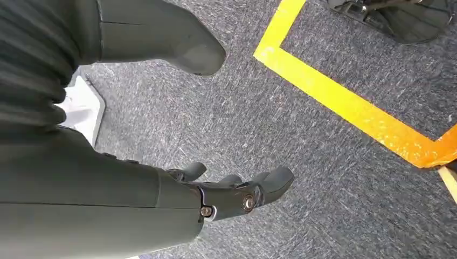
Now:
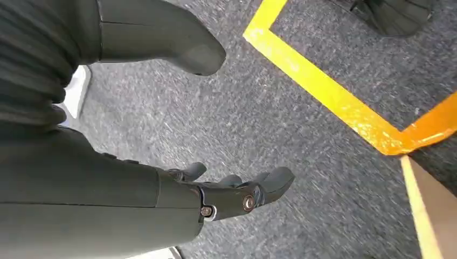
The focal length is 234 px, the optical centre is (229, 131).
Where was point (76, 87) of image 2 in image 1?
[90, 118]
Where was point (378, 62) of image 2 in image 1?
[398, 70]
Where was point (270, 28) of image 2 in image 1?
[280, 46]
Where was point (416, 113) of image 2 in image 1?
[449, 120]
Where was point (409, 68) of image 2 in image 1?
[435, 73]
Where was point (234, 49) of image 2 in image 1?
[245, 70]
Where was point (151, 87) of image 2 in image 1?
[164, 113]
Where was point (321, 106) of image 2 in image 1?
[341, 119]
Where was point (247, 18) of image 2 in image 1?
[256, 38]
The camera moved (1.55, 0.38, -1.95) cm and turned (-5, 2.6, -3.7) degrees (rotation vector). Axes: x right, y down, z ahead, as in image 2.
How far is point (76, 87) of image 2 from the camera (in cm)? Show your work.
In image 1: (90, 118)
Lens distortion: small
Without the rotation = (90, 118) rotated by (5, -2.6, 3.7) degrees = (76, 87)
Parallax in x = 76 − 76 = 0 px, too small to triangulate
Estimated depth ≈ 115.9 cm
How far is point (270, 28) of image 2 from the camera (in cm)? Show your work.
In image 1: (280, 46)
Lens distortion: small
Without the rotation = (280, 46) rotated by (5, -2.6, 3.7) degrees = (277, 26)
Parallax in x = 277 − 270 = 7 px, too small to triangulate
Estimated depth ≈ 62.7 cm
